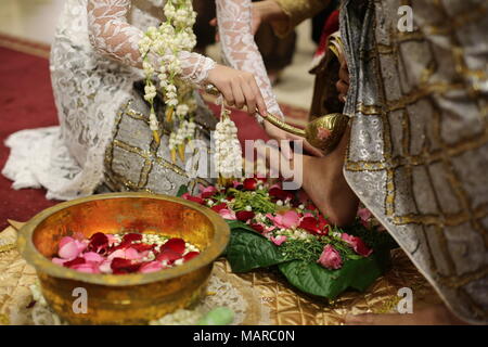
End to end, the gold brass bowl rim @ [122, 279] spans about 33.4 centimetres.
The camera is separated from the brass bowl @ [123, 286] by 144.1 centimetres.
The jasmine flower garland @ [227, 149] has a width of 5.2 centimetres.
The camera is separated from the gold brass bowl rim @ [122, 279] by 142.7 centimetres.
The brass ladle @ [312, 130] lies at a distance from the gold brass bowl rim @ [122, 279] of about 56.6 centimetres.
